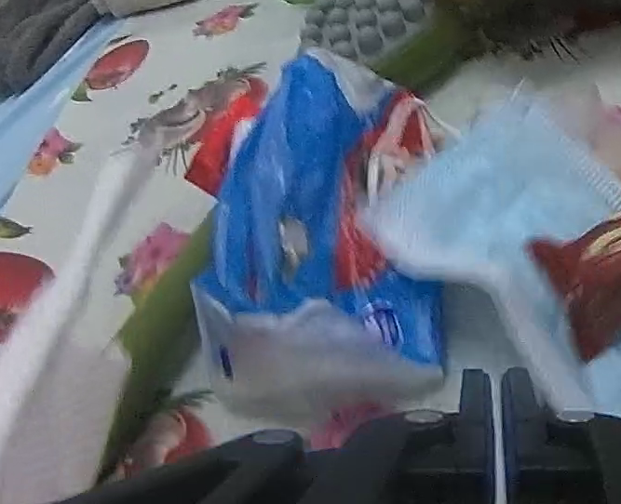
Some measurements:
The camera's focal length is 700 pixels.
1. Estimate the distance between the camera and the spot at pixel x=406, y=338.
~26.5 centimeters
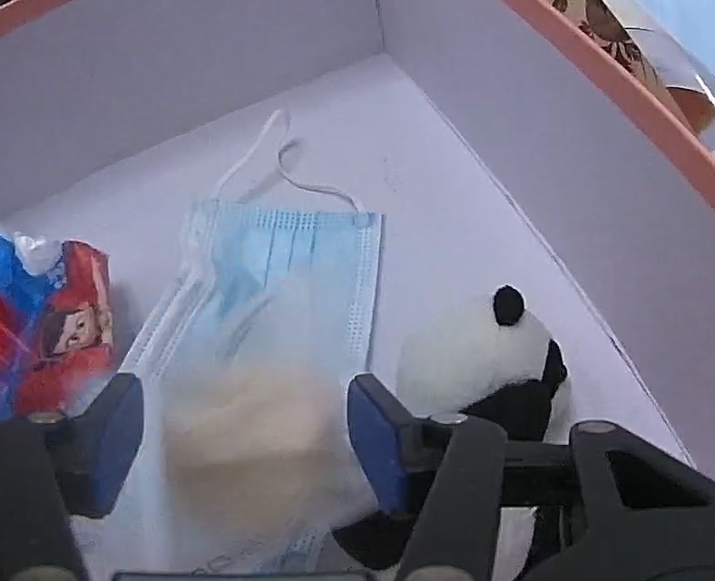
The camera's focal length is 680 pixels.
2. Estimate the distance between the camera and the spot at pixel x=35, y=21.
~26.8 centimeters
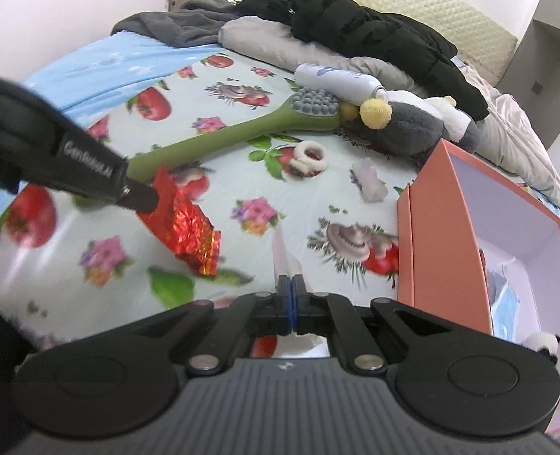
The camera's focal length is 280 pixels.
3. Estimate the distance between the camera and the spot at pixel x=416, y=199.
~33.7 centimeters
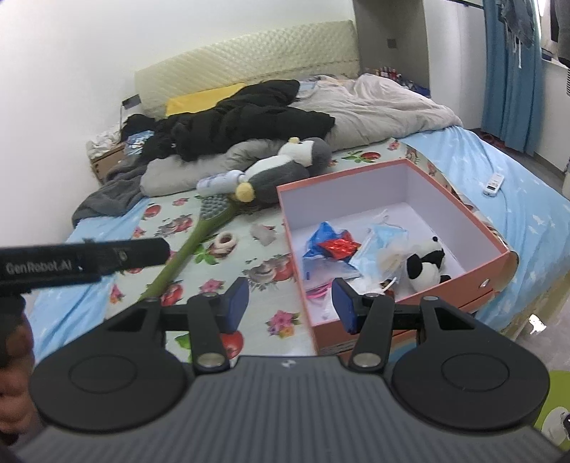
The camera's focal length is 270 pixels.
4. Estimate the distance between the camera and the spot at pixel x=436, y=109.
~97.4 centimeters
